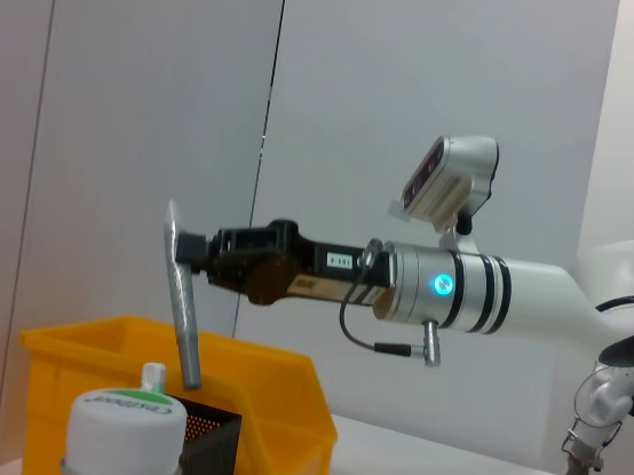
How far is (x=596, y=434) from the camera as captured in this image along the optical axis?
6.997 feet

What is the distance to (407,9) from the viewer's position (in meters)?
0.890

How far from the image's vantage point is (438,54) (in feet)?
2.882

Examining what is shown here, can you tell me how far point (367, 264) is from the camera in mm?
505

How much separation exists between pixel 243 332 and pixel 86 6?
1.675ft

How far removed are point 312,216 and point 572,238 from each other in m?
0.322

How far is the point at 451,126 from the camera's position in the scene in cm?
87.4

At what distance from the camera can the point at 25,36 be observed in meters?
0.522

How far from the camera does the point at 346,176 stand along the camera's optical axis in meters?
0.919

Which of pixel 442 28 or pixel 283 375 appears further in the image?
pixel 442 28

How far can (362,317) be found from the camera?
0.905m

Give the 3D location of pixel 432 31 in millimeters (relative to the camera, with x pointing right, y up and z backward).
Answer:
(142, 256, -881)

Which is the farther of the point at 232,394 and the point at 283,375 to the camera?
the point at 283,375

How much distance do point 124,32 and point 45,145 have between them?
141 mm

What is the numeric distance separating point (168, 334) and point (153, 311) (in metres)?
0.136

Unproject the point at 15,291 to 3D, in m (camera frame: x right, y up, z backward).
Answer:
(-0.241, -0.043, -0.554)

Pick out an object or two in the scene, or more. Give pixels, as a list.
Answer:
- art knife (184, 323)

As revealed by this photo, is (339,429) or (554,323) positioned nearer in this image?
(554,323)
